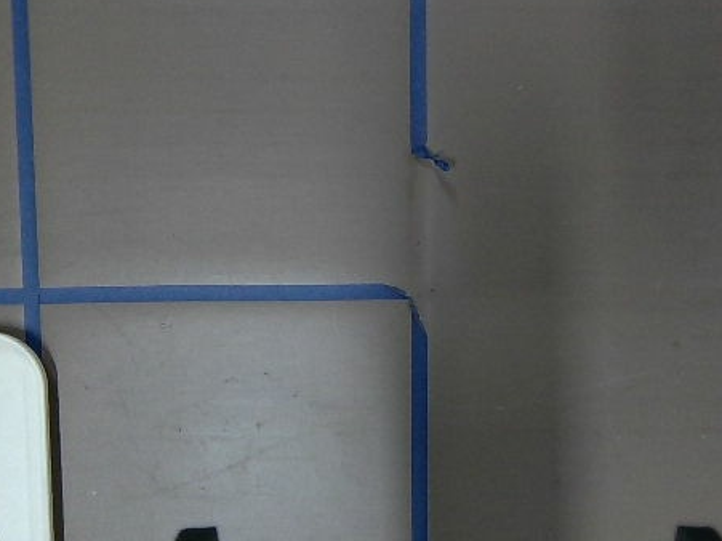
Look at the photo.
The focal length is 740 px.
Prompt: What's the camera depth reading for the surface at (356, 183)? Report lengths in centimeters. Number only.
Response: 45.5

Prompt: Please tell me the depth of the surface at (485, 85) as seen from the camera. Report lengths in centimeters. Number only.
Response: 44.8

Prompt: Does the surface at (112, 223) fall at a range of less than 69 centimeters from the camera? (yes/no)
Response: Yes.

